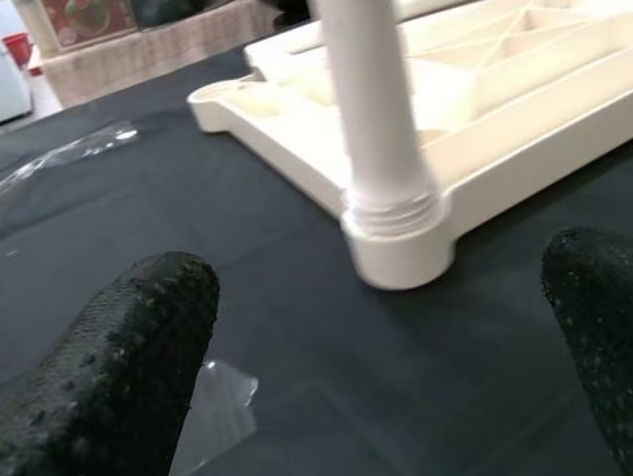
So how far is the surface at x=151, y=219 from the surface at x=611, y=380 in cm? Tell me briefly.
39.7 cm
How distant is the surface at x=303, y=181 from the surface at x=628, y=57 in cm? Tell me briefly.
24.1 cm
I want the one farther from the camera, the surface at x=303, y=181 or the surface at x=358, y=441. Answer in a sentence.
The surface at x=303, y=181 is farther.
